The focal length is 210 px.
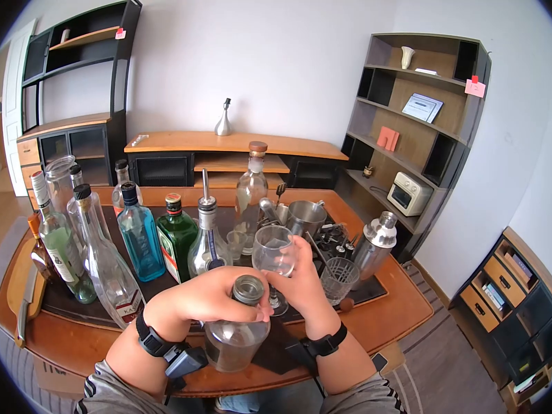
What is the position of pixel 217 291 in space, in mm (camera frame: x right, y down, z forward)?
(-64, 91, 211)

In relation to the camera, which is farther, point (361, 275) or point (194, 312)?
point (361, 275)

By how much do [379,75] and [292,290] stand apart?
6.925 feet

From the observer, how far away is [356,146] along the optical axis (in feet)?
6.624

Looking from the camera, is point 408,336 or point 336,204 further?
point 408,336

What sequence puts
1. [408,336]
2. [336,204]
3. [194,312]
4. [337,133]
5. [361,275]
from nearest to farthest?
[194,312] < [361,275] < [336,204] < [408,336] < [337,133]

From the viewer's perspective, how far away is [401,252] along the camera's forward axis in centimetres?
156.8

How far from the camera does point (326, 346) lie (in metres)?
0.290

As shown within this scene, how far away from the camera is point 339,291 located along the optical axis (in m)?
0.442

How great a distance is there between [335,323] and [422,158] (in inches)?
77.87

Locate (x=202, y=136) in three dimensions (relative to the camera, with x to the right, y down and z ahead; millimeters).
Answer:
(-600, -563, 1584)

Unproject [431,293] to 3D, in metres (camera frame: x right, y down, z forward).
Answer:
(1.380, 0.797, 1.411)

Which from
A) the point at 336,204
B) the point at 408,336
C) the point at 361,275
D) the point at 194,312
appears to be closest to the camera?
the point at 194,312

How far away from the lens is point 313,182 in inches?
74.05

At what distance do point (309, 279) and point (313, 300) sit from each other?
3.4 centimetres

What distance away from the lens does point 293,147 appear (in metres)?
1.709

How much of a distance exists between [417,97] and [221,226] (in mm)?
1920

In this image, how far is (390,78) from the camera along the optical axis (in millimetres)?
1571

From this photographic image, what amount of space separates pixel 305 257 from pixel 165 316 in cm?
23.5

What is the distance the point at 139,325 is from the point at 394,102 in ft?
7.447

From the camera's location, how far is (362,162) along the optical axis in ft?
6.836

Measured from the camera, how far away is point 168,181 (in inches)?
55.12
